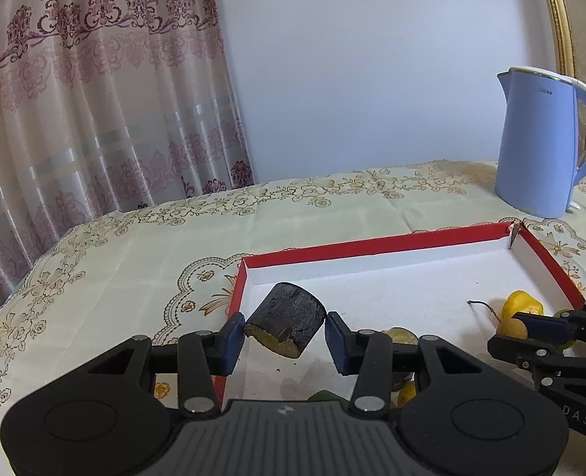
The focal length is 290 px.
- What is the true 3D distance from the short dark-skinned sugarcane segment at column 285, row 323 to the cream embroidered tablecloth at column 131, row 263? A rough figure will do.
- My estimate is 338 mm.
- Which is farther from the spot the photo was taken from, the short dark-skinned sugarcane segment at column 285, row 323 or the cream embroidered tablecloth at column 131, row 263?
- It would be the cream embroidered tablecloth.
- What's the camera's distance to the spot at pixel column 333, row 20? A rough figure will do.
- About 833 mm from the camera.
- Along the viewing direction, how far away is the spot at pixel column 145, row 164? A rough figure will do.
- 812 mm or so.
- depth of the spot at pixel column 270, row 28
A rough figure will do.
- 919 mm, roughly.
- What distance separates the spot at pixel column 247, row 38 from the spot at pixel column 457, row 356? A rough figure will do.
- I'd say 1253 mm.
